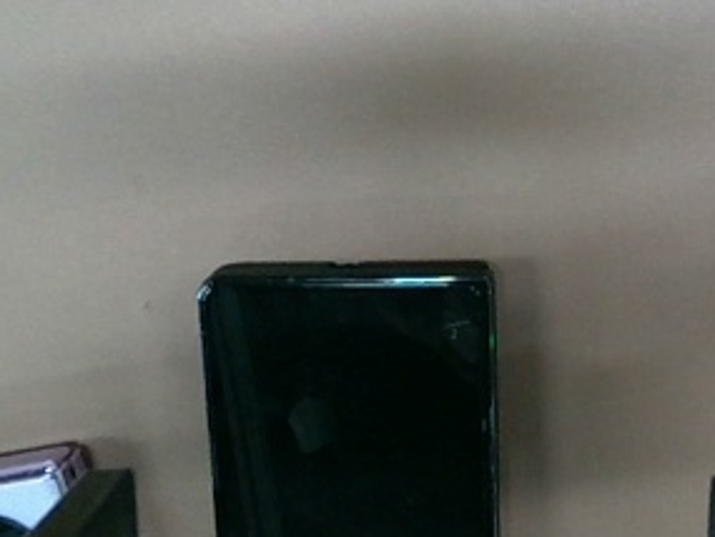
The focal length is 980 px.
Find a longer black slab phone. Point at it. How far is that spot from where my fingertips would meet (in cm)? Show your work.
Where the fingertips would meet: pixel (426, 496), depth ~ 16.4 cm
Longer black slab phone: pixel (347, 370), depth ~ 23.2 cm
Forward = object depth - fingertip depth = 23.2 - 16.4 = 6.8 cm
Right of the fingertips ~ -2.3 cm
Down from the fingertips ~ -0.5 cm
Total distance = sqrt(forward**2 + right**2 + down**2) = sqrt(6.8**2 + (-2.3)**2 + (-0.5)**2) = 7.2 cm
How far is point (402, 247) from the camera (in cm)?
23.8
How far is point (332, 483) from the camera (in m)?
0.237
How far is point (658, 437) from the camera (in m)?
0.246
